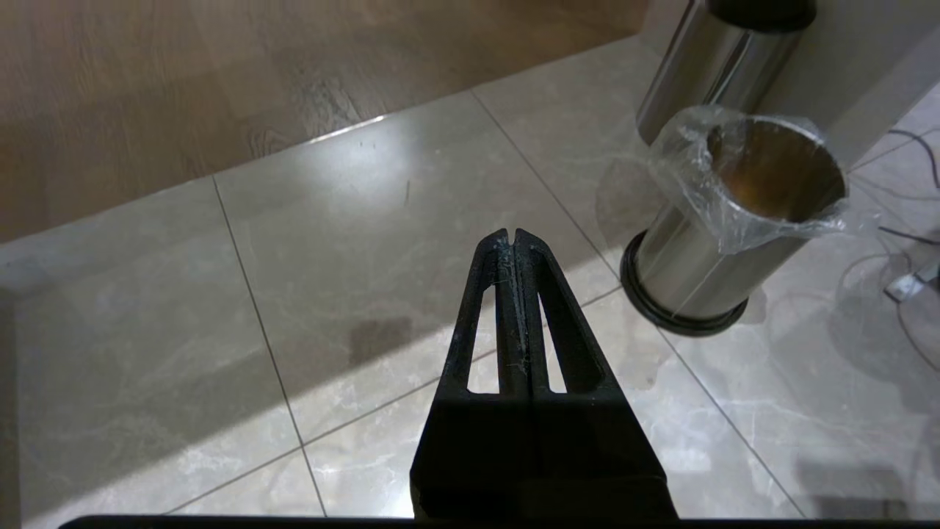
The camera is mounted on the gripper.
Query: depth from camera for the trash bin
Result: Roughly 571 millimeters
Query: Any idea how wide the trash bin is?
Result: Roughly 249 millimeters
